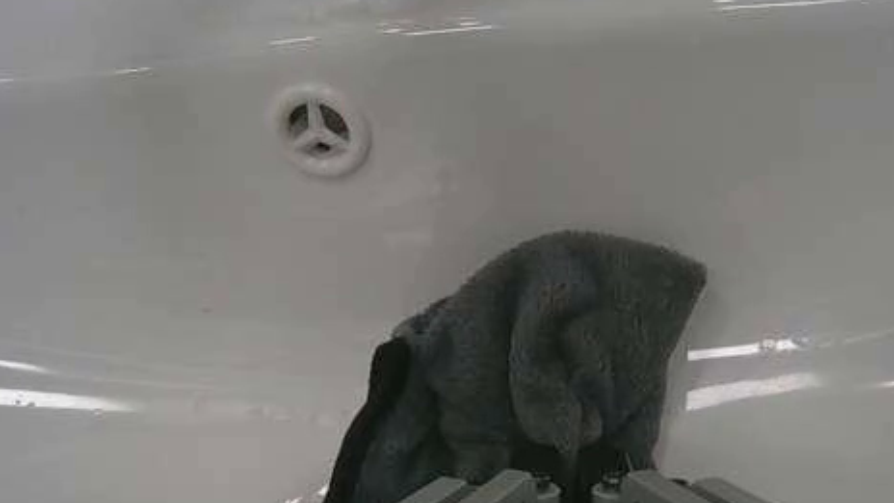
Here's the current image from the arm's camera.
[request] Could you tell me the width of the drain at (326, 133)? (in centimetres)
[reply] Approximately 2.7 cm.
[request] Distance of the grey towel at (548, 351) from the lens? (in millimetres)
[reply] Depth: 186 mm.
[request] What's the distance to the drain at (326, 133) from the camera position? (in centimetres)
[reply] It's about 20.3 cm away.
